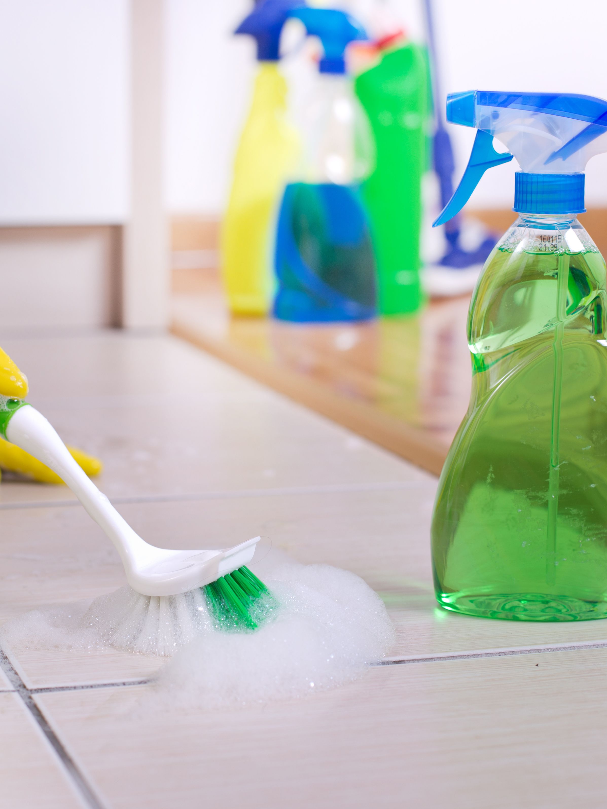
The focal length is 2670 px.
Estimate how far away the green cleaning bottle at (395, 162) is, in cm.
257.8
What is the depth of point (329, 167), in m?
2.47
